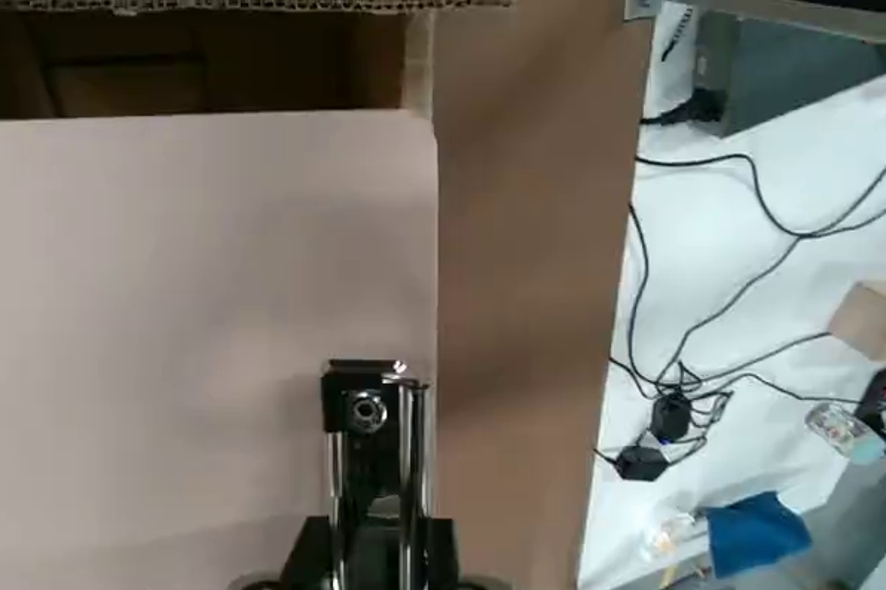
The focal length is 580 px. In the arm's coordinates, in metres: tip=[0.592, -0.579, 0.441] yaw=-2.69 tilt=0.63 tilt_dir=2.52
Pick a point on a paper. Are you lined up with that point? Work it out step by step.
Paper: pixel (156, 295)
Spot straight below the gripper: (382, 548)
Error right in the image ≈ -0.042 m
Error up in the image ≈ 0.060 m
Image right, in the arm's axes = (cos(yaw), sin(yaw)) = (cos(-2.69), sin(-2.69)) = (-0.900, -0.436)
Image up, in the arm's axes = (-sin(yaw), cos(yaw)) = (0.436, -0.900)
Move = error right × image right + error up × image up = -0.042 × (-0.900, -0.436) + 0.060 × (0.436, -0.900) = (0.064, -0.036) m
Goal = tip + move = (0.592, -0.579) + (0.064, -0.036) = (0.656, -0.615) m
Distance to move = √(0.064² + (-0.036)²) = 0.073 m
Lined up (within 0.02 m)? 0.073 ≥ 0.02, so no
